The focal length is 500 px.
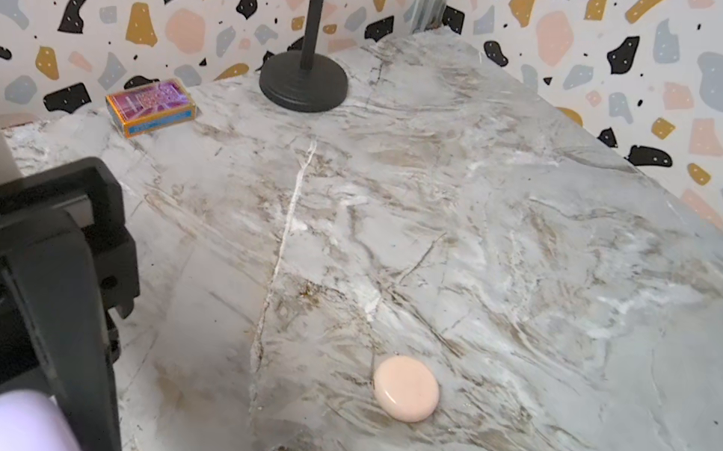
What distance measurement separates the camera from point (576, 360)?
1.575 ft

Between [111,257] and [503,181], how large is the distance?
1.773 ft

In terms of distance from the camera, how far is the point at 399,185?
0.585 metres

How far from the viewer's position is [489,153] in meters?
0.663

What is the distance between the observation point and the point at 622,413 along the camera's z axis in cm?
45.5

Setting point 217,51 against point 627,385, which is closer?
point 627,385

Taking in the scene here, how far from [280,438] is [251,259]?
164 millimetres

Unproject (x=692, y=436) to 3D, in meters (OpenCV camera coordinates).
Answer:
(0.252, 0.159, 0.458)

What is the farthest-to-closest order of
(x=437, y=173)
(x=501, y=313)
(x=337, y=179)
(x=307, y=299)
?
(x=437, y=173) > (x=337, y=179) > (x=501, y=313) > (x=307, y=299)

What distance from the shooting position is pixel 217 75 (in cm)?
72.4

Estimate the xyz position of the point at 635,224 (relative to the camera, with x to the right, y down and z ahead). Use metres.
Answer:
(0.282, 0.004, 0.630)

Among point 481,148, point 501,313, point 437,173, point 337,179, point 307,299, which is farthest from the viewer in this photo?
point 481,148

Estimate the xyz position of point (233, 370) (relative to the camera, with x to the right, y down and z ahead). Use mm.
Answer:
(-102, 109, 382)

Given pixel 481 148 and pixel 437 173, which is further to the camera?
pixel 481 148

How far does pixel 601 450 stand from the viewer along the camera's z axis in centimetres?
42.6

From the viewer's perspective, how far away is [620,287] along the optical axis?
556mm

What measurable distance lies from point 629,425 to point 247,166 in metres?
0.406

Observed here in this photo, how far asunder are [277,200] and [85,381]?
0.423m

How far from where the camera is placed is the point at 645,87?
2.318 ft

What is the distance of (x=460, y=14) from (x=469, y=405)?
630mm

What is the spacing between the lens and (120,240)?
147 mm

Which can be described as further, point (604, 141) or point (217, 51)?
point (604, 141)

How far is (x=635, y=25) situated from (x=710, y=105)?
0.119 m
